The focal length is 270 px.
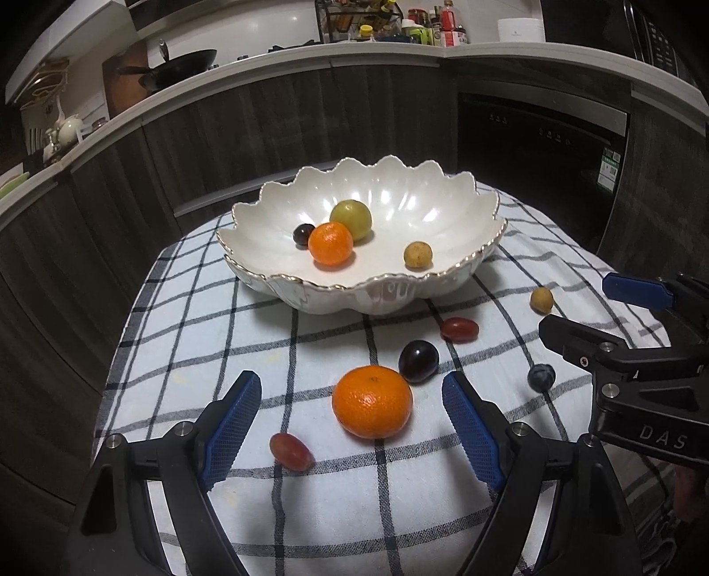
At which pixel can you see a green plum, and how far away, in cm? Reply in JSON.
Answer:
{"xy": [350, 219], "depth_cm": 27.5}

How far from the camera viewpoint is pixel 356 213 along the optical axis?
0.901 feet

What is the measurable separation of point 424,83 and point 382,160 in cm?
60.4

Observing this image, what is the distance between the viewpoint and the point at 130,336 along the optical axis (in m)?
0.23

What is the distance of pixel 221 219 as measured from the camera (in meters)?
0.42

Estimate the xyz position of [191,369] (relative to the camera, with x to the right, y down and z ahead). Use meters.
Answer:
(-0.137, 0.058, 0.199)

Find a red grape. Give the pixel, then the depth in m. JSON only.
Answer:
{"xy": [290, 451], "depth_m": 0.135}

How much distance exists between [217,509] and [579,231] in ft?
2.41

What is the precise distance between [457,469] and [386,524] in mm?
52

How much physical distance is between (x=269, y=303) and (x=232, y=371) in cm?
7.8

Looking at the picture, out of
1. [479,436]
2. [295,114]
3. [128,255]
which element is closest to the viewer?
[479,436]

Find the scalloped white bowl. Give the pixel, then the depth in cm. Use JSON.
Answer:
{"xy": [461, 266], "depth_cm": 15.9}

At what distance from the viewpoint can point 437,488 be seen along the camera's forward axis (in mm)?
121

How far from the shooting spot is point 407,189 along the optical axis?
336 mm

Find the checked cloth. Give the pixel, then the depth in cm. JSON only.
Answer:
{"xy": [177, 337], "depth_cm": 22.7}

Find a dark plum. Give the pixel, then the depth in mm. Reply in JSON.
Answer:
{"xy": [418, 361], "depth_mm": 167}

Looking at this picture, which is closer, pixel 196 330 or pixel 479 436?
pixel 479 436

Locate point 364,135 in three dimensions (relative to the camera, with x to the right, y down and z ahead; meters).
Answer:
(0.040, -0.514, 0.732)

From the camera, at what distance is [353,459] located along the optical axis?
141 mm

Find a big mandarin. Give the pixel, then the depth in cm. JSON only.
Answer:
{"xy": [372, 402], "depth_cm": 13.4}

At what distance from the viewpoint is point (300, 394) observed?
180 millimetres

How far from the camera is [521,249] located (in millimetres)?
265

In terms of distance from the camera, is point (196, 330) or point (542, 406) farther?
point (196, 330)
